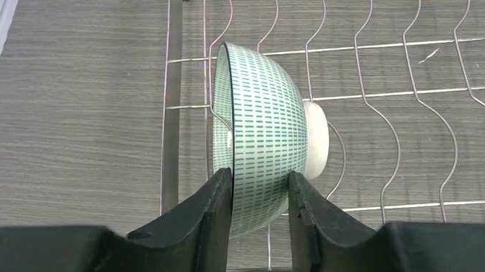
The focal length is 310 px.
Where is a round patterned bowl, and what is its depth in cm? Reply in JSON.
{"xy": [271, 140], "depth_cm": 13.8}
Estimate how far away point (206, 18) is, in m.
0.314
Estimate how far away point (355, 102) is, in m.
0.277
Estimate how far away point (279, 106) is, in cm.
14.6
